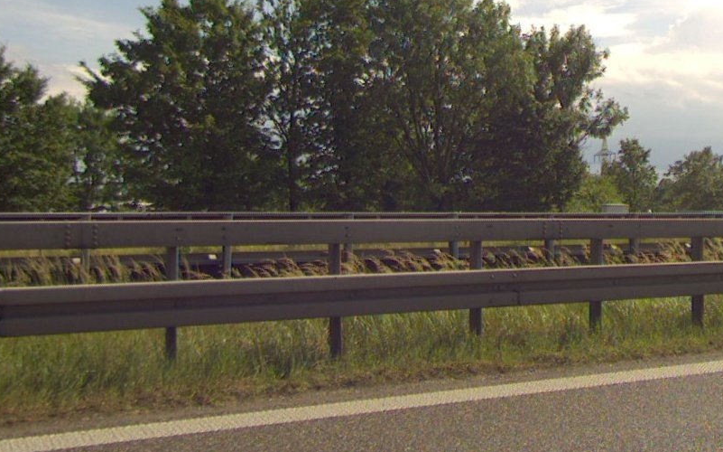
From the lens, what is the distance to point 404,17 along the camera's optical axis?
3152 cm

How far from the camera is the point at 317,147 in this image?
33255 mm

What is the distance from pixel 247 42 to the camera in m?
30.8

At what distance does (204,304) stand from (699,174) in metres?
76.3

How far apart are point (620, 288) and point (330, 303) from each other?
289 centimetres

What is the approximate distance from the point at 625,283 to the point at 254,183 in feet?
81.6

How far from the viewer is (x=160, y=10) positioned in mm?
31944

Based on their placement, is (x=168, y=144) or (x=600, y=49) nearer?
(x=168, y=144)

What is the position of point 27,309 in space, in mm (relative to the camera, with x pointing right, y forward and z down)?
(-2161, 6006, 512)

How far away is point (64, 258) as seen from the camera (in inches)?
318

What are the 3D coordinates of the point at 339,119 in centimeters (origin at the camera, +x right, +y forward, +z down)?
(-77, 3285, -377)

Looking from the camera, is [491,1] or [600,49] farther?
[600,49]

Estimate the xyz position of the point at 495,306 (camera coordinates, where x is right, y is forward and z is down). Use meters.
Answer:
(1.28, 8.44, 0.73)

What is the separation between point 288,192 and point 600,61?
1540cm

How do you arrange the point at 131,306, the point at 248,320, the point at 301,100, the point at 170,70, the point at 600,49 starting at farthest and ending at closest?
the point at 600,49
the point at 301,100
the point at 170,70
the point at 248,320
the point at 131,306

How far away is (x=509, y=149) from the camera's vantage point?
35154 mm

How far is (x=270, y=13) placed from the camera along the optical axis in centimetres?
3317

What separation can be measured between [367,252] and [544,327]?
1.80m

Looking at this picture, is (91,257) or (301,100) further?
(301,100)

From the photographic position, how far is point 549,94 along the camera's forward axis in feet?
134

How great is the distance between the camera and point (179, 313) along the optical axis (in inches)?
251

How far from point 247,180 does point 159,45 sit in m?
7.40

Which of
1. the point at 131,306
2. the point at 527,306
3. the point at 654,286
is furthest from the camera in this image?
the point at 527,306
